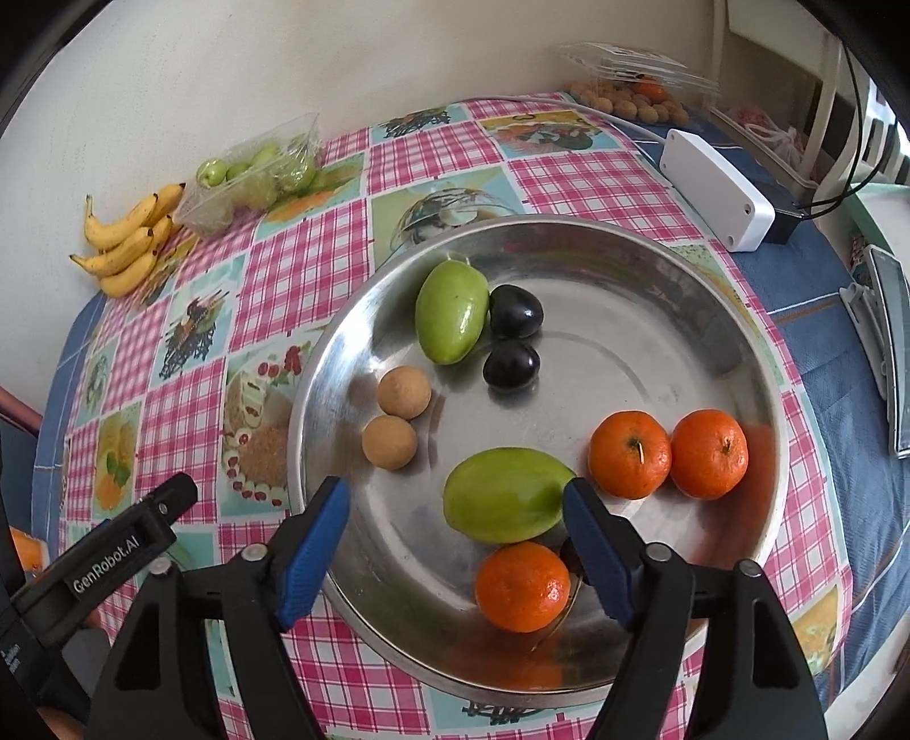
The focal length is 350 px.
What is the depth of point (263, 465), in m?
0.181
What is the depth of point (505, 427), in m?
0.165
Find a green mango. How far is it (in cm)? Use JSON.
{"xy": [500, 497], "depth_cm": 12.1}
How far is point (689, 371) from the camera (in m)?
0.151
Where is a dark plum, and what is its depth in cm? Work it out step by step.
Position in the image: (516, 312)
Edge pixels: (489, 311), (543, 311)
Size in the image = 543 - 489 = 54 px
Actual size ~ 2.8 cm
Distance = focal length * actual size / size in the image = 350 * 2.8 / 54 = 18.1 cm
